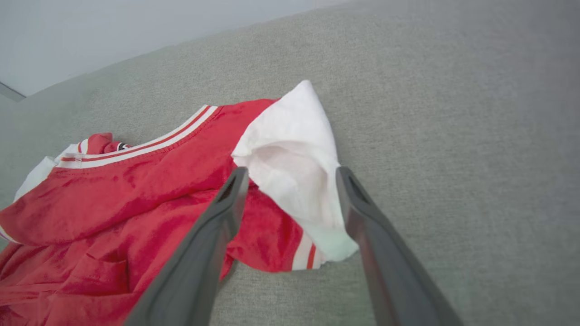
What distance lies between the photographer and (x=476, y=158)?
6.34 inches

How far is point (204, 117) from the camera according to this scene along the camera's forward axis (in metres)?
0.23

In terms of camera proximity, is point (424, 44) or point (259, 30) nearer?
point (424, 44)

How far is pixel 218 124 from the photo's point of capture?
0.21m

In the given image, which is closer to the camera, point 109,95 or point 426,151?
point 426,151

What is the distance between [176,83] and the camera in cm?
29.8

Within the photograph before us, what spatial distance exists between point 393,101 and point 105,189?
0.922ft

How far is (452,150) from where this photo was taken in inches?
6.60

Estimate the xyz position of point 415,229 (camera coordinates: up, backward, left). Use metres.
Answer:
(-0.048, -0.150, -0.087)

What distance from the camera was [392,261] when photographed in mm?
64

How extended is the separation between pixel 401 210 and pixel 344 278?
0.06 meters

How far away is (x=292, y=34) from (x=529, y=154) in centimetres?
27.6

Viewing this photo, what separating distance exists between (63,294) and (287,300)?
0.15 meters

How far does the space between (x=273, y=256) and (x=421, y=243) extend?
99 mm

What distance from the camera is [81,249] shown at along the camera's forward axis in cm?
19.4

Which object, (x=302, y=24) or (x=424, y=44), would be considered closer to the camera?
(x=424, y=44)

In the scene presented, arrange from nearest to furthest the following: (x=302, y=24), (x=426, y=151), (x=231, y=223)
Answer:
1. (x=231, y=223)
2. (x=426, y=151)
3. (x=302, y=24)

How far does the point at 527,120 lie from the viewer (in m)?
0.17

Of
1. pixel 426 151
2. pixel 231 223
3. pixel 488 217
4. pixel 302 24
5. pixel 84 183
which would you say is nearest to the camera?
pixel 231 223

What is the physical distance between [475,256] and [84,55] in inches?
34.85

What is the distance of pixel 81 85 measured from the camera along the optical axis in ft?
1.33

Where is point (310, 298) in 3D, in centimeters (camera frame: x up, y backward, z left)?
(-9.4, -14.9, -1.5)

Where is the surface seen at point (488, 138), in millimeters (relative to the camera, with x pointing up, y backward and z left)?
(17, -166, -155)
